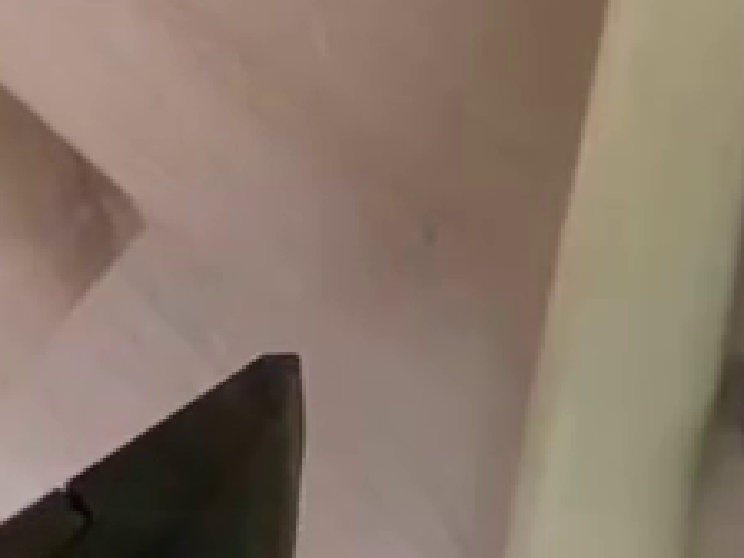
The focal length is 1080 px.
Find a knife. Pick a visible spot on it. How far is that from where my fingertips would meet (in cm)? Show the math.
Where the fingertips would meet: at (522, 396), depth ~ 10.9 cm
Knife: at (632, 240), depth ~ 7.9 cm
Forward = object depth - fingertip depth = 7.9 - 10.9 = -3.0 cm
Right of the fingertips ~ 0.5 cm
Down from the fingertips ~ -1.6 cm
Total distance = sqrt(forward**2 + right**2 + down**2) = sqrt((-3.0)**2 + 0.5**2 + (-1.6)**2) = 3.4 cm
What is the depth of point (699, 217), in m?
0.08
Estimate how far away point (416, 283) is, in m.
0.10
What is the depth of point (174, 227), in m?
0.10
